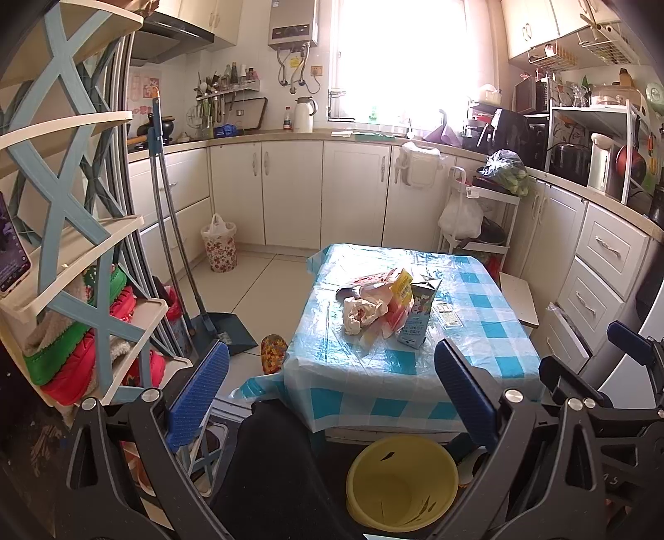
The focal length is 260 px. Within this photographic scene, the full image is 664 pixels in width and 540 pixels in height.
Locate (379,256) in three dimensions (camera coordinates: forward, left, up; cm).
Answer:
(74.5, -14.5, 3.8)

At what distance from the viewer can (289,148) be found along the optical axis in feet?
4.329

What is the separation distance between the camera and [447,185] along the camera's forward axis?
1240 millimetres

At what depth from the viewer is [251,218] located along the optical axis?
1564mm

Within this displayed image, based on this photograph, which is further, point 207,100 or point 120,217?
point 207,100

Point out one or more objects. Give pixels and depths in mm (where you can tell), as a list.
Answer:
- shoe rack (96, 249)
- yellow packet (403, 287): 472 mm
- blue checked cloth (490, 353): 403 mm
- yellow bin (403, 486)
- drink carton (419, 314): 401 mm
- white cart (482, 220): 1095 mm

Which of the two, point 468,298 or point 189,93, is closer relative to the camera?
point 468,298

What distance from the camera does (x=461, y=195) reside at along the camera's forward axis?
3.449 feet

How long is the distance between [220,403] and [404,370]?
0.658 meters

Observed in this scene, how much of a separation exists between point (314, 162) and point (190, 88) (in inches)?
53.84

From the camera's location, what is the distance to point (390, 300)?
48.4cm

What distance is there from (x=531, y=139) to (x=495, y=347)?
1.396 meters

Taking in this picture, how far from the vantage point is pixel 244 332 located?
1033mm

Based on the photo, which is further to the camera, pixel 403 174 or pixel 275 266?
pixel 275 266

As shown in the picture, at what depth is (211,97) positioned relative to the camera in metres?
1.511

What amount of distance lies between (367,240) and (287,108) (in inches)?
46.14

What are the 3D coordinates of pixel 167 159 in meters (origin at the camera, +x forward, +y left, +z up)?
(1.041, 0.839, 0.569)

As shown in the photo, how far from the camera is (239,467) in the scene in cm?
23.9
